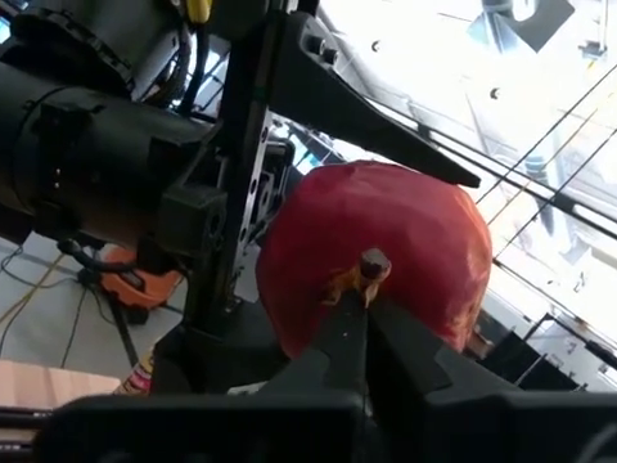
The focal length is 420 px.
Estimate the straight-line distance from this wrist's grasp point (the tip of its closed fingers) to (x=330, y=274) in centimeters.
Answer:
1.2

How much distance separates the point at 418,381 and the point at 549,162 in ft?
12.82

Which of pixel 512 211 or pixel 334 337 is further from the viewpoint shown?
pixel 512 211

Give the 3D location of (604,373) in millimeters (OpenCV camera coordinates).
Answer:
(2500, 1198, 3362)

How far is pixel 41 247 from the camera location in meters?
2.77

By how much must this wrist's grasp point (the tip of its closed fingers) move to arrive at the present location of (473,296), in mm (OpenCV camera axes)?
(29, -2, 0)

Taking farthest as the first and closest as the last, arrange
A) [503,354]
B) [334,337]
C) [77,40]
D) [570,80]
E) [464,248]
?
[503,354] > [570,80] > [77,40] > [464,248] > [334,337]

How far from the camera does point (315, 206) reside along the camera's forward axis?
11.1cm

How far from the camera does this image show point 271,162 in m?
0.17

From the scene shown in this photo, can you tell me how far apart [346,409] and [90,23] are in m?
0.21

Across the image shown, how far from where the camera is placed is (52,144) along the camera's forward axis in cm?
15.3

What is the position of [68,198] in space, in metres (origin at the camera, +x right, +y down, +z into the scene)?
(-0.089, -0.012, 0.159)

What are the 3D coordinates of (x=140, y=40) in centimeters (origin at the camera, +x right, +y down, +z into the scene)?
(-7.8, -8.9, 19.8)

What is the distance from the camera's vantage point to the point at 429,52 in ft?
12.05

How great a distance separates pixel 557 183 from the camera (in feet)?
11.34

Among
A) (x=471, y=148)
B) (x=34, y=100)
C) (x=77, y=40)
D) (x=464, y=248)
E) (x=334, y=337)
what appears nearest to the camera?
(x=334, y=337)

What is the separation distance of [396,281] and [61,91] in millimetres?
145

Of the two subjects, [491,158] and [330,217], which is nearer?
[330,217]

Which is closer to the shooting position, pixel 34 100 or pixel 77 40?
pixel 34 100

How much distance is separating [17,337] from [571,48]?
11.283 feet

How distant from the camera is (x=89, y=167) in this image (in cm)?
15.2

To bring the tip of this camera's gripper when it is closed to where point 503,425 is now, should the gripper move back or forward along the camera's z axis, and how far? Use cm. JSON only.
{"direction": "back", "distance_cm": 6.9}

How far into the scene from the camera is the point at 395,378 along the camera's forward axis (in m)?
0.07

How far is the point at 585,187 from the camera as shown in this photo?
10.693 feet

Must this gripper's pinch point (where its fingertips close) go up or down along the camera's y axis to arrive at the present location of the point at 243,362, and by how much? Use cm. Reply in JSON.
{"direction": "down", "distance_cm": 3.0}

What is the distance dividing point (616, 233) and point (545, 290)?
0.89 meters
